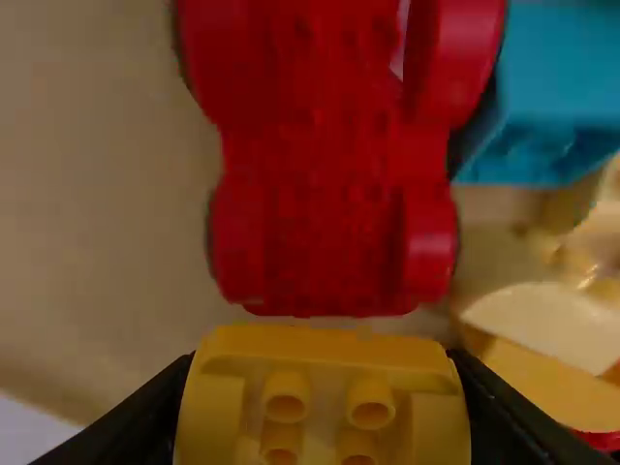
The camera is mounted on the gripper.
(1) Checking: how far is the yellow block at 325,387 from my camera right now? Reply in plain English. If it isn't there, say "can't see it".
Solution: 7.2 cm from the camera.
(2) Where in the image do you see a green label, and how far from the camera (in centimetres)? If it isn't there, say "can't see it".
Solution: can't see it
(3) So how far away from us is the spot at 252,290 in this picture? Reply in plain English.
Solution: 8.6 cm or so.
(4) Could you estimate how far the teal block is from the camera? Reply in plain English. If it isn't there, say "can't see it".
Solution: 6.5 cm, roughly.
(5) Estimate how far from the lens the spot at 451,263 is. Reply in plain English.
Solution: About 7.9 cm from the camera.
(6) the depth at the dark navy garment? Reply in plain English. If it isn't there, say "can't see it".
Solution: can't see it
